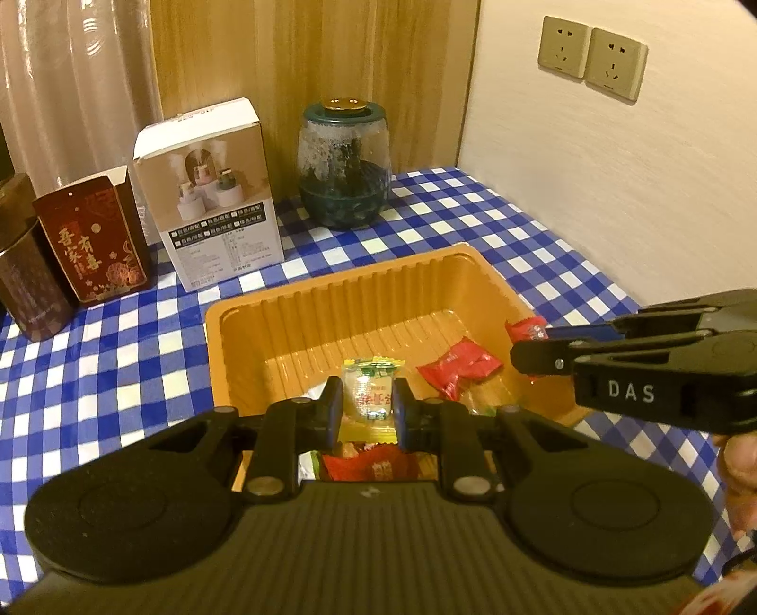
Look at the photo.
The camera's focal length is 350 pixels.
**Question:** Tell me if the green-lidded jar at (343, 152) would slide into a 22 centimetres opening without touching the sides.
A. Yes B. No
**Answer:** A. Yes

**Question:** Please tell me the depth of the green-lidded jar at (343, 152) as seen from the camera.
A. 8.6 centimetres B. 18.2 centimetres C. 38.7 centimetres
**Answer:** C. 38.7 centimetres

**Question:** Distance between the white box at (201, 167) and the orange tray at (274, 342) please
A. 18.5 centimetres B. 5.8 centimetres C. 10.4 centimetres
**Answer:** A. 18.5 centimetres

